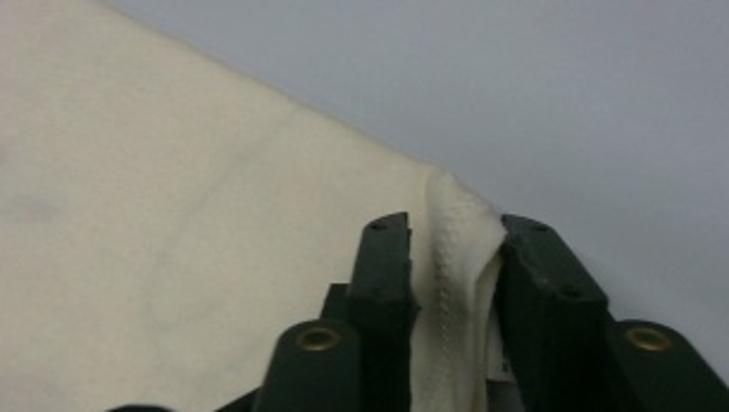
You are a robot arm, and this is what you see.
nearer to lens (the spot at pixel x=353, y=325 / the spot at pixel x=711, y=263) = spot at pixel x=353, y=325
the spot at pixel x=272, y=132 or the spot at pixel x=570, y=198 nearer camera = spot at pixel x=570, y=198
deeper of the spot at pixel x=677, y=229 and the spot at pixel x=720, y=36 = spot at pixel x=720, y=36
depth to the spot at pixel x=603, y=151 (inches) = 5
